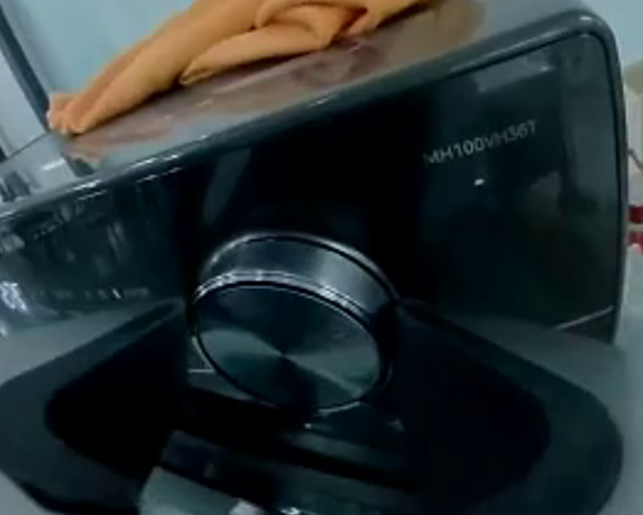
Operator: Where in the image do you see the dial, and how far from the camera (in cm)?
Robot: column 294, row 321, 10.6 centimeters
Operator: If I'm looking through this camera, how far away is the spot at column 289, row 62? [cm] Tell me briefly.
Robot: It's roughly 13.0 centimeters from the lens.
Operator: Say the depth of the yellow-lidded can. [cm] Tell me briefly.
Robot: No yellow-lidded can in view, so I can't say.
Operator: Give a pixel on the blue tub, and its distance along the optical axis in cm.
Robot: I'd need a view that shows the blue tub, and this one doesn't.
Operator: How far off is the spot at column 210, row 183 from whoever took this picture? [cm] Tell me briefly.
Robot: 10.0 centimeters.
